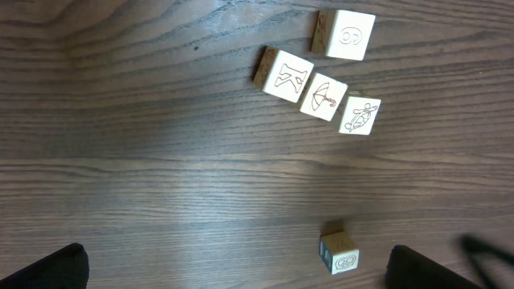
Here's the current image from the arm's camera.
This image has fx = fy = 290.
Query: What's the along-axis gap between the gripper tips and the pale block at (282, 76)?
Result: The pale block at (282, 76) is 13.5 cm ahead.
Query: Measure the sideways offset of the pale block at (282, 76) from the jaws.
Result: 3.4 cm to the right, roughly.
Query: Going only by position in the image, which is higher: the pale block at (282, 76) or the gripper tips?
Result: In the image, the pale block at (282, 76) appears higher than the gripper tips.
